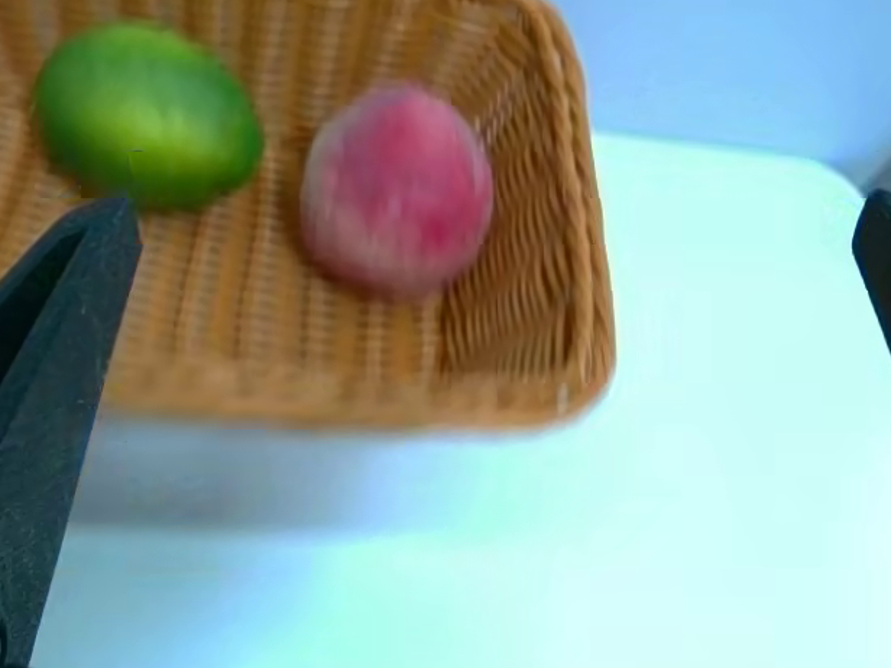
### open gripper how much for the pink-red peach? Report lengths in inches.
2.7 in

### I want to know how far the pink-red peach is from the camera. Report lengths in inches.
12.6 in

